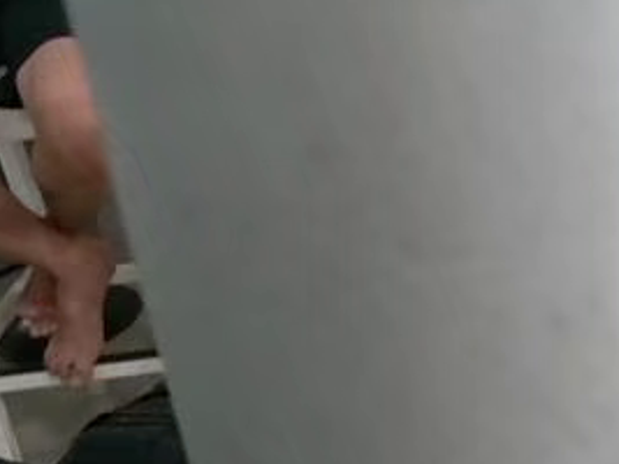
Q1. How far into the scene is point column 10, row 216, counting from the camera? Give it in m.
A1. 1.146 m

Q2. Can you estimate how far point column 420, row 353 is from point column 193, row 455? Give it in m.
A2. 0.020 m

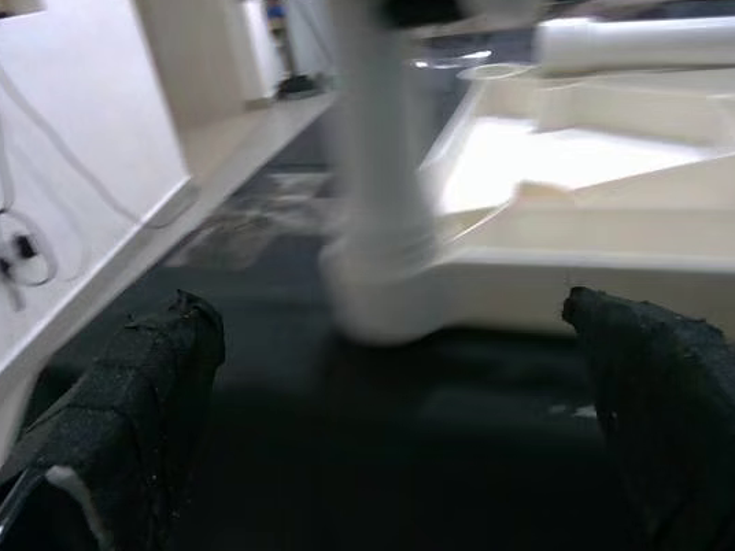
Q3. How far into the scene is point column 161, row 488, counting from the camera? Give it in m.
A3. 0.075 m

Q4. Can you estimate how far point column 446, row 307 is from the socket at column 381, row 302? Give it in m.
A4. 0.030 m

